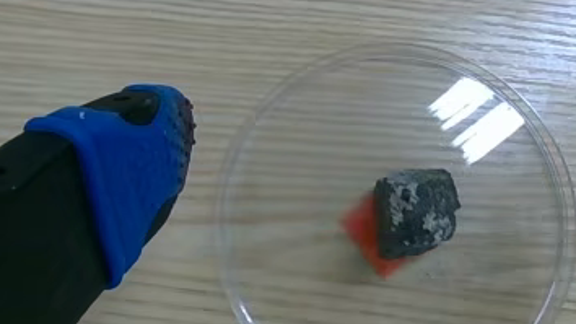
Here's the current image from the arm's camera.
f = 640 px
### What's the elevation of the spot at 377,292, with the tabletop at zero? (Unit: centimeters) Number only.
0.0

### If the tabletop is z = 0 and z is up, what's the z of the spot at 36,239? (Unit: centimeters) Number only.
8.9

